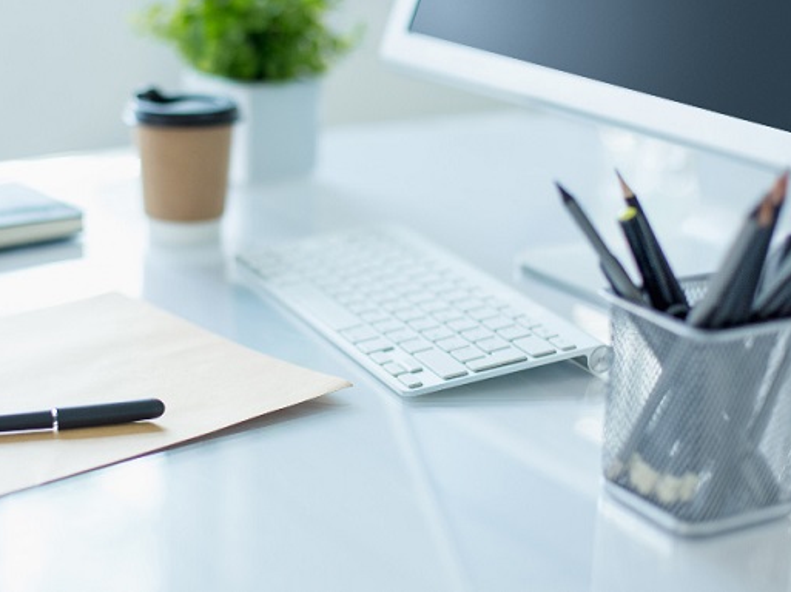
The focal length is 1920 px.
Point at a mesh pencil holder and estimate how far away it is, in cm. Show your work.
Position in the image: (706, 417)
Endpoints: (654, 521), (753, 324)
Span in the image = √((753 − 654)² + (521 − 324)²) = 220 px
Actual span ≈ 9.9 cm
Distance = focal length × actual span / span in the image = 1920 × 9.9 / 220 = 86.4 cm
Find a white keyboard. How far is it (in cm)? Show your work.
Position in the image: (414, 310)
Endpoints: (238, 258), (605, 366)
Span in the image = √((605 − 238)² + (366 − 258)²) = 383 px
Actual span ≈ 21.6 cm
Distance = focal length × actual span / span in the image = 1920 × 21.6 / 383 = 108.3 cm
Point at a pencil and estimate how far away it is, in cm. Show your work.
Position in the image: (742, 265)
Endpoints: (711, 327), (787, 171)
Span in the image = √((787 − 711)² + (327 − 171)²) = 174 px
Actual span ≈ 7.5 cm
Distance = focal length × actual span / span in the image = 1920 × 7.5 / 174 = 82.8 cm
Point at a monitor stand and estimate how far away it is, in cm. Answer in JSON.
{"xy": [671, 208], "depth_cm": 126.4}
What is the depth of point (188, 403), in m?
0.971
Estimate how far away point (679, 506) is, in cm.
86.7
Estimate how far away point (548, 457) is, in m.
0.940
